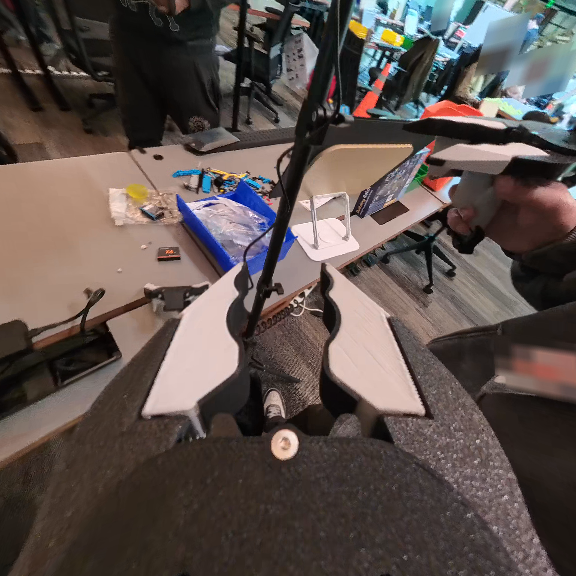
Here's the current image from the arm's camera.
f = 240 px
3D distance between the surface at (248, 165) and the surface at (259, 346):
2.9 feet
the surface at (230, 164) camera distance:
3.2 feet
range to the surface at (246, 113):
8.9 feet
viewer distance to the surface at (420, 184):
4.3 feet
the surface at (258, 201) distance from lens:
2.4 feet
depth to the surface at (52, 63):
7.2 feet
